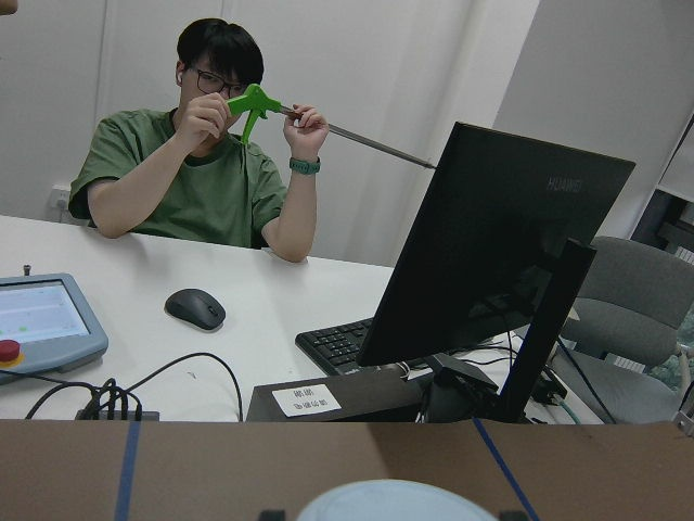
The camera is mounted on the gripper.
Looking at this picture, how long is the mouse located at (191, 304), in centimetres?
9.8 cm

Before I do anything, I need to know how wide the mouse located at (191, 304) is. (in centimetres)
6.0 cm

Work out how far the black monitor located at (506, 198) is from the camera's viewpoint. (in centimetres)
61.5 cm

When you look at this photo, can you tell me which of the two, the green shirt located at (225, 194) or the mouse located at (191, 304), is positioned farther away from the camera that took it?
the green shirt

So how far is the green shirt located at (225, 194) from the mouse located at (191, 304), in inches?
16.6 in

